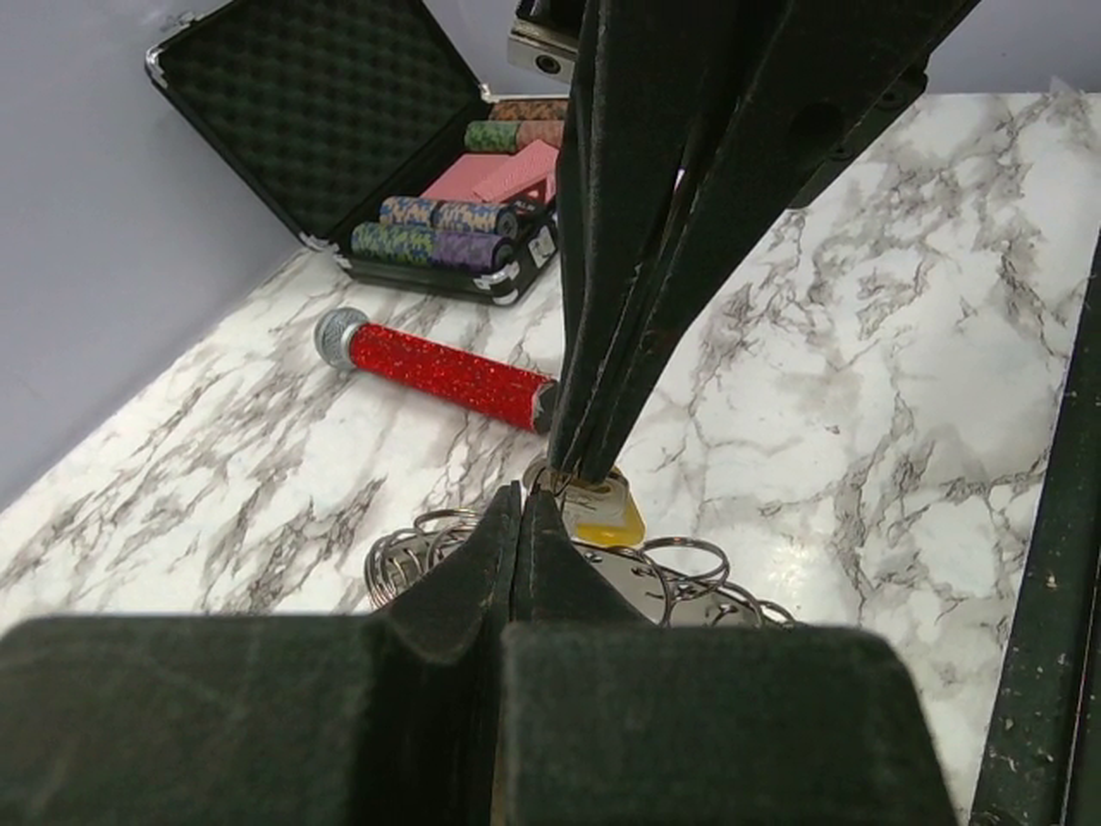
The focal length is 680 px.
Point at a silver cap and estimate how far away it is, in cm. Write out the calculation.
Pixel: (334, 331)
Opposite edges: (331, 365), (346, 309)
Apparent size = sqrt((346 - 331)^2 + (365 - 309)^2) = 58 px
Actual size: about 4.7 cm
Distance from the camera = focal length * actual size / apparent size = 680 * 4.7 / 58 = 55.1 cm
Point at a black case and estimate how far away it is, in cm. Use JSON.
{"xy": [338, 104], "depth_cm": 66.9}
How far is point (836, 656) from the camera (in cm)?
3.3
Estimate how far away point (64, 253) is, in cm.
57.7
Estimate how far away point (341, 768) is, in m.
0.034
